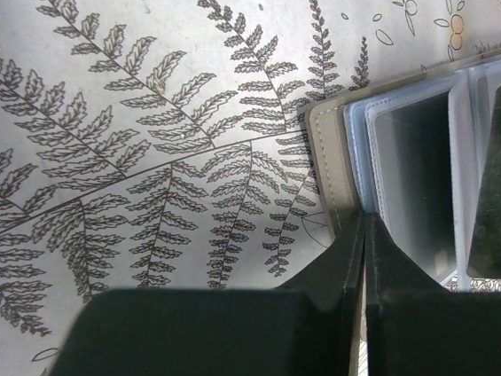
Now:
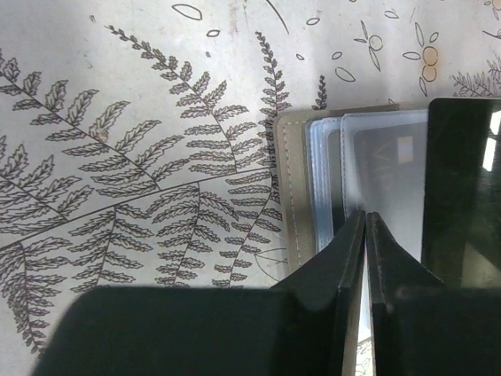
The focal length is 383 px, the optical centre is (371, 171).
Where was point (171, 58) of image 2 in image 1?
[226, 9]
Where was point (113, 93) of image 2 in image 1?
[171, 42]
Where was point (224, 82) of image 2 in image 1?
[276, 37]
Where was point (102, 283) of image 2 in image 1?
[159, 245]
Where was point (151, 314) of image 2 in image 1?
on the gripper
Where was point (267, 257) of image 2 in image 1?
[313, 221]
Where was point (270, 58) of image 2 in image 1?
[318, 15]
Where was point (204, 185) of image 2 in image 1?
[256, 144]
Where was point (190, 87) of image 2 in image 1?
[243, 40]
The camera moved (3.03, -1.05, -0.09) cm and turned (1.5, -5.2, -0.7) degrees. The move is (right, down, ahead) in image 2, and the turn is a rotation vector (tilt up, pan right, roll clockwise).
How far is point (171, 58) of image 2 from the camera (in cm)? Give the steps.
In image 1: (226, 9)
Lens distortion: small
With the camera's turn undone = (226, 9) rotated by (-1.5, 5.2, 0.7) degrees = (268, 24)
Shift in x = 268 − 171 = 97 px
Pixels from centre = 268 − 371 = -103 px
Depth = (focal length × move right − pixels from centre × move ahead) / shift = (383 × 3.03 − (-103) × (-0.09)) / 97 = (1160.49 − 9.27) / 97 = 1151.22 / 97 = 11.9 cm
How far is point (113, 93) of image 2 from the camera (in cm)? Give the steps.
In image 1: (171, 42)
Lens distortion: small
With the camera's turn undone = (171, 42) rotated by (-1.5, 5.2, 0.7) degrees = (216, 56)
Shift in x = 216 − 113 = 103 px
Pixels from centre = 216 − 371 = -155 px
Depth = (focal length × move right − pixels from centre × move ahead) / shift = (383 × 3.03 − (-155) × (-0.09)) / 103 = (1160.49 − 13.95) / 103 = 1146.54 / 103 = 11.1 cm
